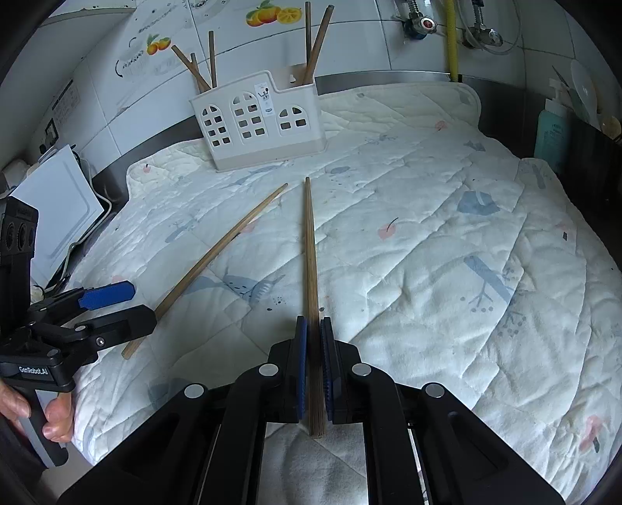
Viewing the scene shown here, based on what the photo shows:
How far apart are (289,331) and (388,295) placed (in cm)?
6.0

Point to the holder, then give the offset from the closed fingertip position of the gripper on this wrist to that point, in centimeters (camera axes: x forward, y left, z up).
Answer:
(258, 123), offset (16.7, 7.5, 23.9)

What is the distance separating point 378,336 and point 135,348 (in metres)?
0.176

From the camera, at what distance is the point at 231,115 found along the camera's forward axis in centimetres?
29.0

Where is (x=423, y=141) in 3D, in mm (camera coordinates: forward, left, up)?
(298, -171, 186)

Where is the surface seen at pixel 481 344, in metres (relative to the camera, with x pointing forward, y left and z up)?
(0.096, -0.089, -0.042)

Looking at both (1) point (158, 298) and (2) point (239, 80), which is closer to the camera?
(1) point (158, 298)

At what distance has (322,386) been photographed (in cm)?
10.5

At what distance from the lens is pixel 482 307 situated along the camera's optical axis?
109mm

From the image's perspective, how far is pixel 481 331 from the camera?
0.101m

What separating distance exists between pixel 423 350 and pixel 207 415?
0.328 feet

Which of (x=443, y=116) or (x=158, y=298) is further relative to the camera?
(x=443, y=116)

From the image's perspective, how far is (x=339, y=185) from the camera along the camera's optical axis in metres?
0.238

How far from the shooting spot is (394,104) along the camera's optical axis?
324 mm

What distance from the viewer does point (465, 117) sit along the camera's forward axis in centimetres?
31.1

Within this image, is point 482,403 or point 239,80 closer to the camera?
point 482,403

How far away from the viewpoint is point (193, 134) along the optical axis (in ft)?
1.297

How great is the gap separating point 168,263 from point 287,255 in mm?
129
